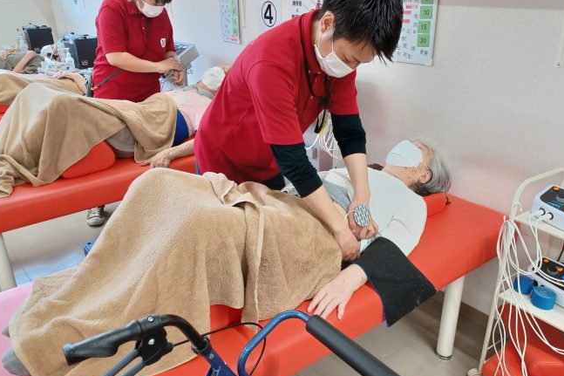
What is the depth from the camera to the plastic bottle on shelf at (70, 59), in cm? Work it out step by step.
Opposite edges: (67, 49), (71, 71)
Real span parallel to the image plane ≈ 18.0 cm
Span in pixels = √((71 - 67)² + (71 - 49)²) = 22 px
Focal length ≈ 470 px
Distance = focal length · real span / span in pixels = 470 · 18.0 / 22 = 384.5 cm
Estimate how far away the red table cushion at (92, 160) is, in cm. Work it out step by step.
Opposite edges: (64, 178), (107, 143)
Real span parallel to the image plane ≈ 25.1 cm
Span in pixels = √((107 - 64)² + (178 - 143)²) = 55 px
Distance = focal length · real span / span in pixels = 470 · 25.1 / 55 = 214.5 cm
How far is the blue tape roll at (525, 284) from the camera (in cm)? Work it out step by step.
Opposite edges: (514, 279), (533, 288)
Real span parallel to the image plane ≈ 7.1 cm
Span in pixels = √((533 - 514)² + (288 - 279)²) = 21 px
Distance = focal length · real span / span in pixels = 470 · 7.1 / 21 = 158.9 cm
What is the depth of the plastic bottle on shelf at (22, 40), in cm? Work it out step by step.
Opposite edges: (19, 27), (24, 50)
Real span parallel to the image plane ≈ 24.0 cm
Span in pixels = √((24 - 19)² + (50 - 27)²) = 24 px
Distance = focal length · real span / span in pixels = 470 · 24.0 / 24 = 470.0 cm
